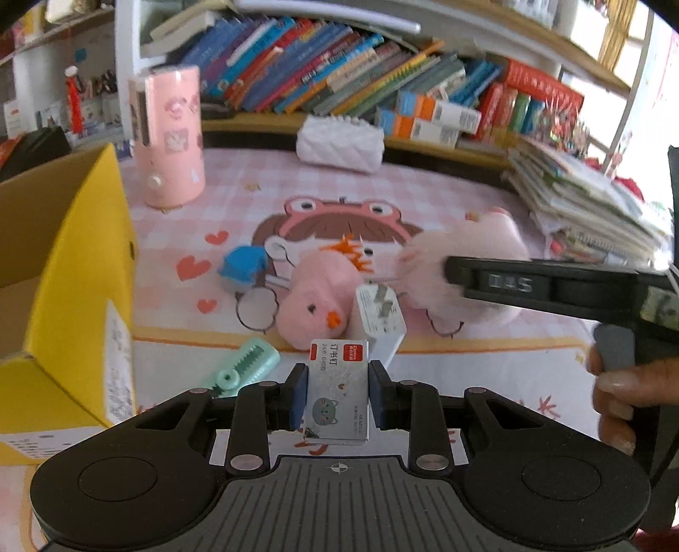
Relative to the camera, the white plug charger at column 380, row 319 sits at a depth of 19.2 centimetres.
The camera is separated from the blue sharpener-like block at column 242, row 268 by 23.9 centimetres.
The direct distance between the pink checked desk mat at column 429, row 204 and the smaller pink chick toy at column 318, row 306 works out to 27.7 centimetres.
Relative to the camera, the smaller pink chick toy at column 318, row 306 sits at a depth of 20.4 centimetres.
Of the pink checked desk mat at column 429, row 204 and the spot at column 560, row 418, the lower depth value goes to the spot at column 560, row 418.
Taking depth into account, the white plug charger at column 380, row 319 and the spot at column 252, row 158 are 36.2 centimetres apart.
